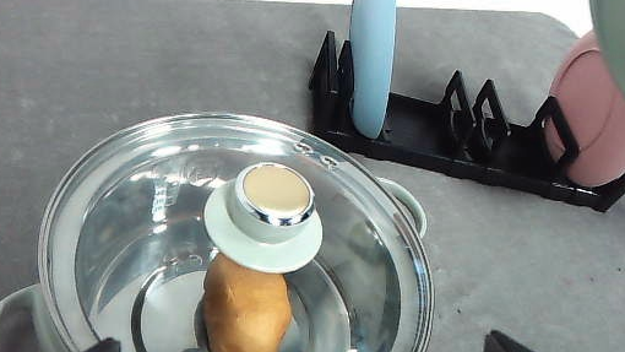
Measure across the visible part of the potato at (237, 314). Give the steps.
Physical size ≈ 6.0 cm
Opposite edges: (204, 303), (285, 331)
Size in the image = √((285 − 204)² + (331 − 303)²) = 86 px
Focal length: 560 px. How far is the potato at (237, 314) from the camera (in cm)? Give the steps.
Distance = focal length × physical size ÷ size in the image = 560 × 6.0 ÷ 86 = 39.1 cm
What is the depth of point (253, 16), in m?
0.797
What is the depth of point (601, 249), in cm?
68.5
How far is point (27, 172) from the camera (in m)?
0.512
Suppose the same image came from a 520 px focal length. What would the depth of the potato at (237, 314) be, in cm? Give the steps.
Distance = focal length × physical size ÷ size in the image = 520 × 6.0 ÷ 86 = 36.3 cm
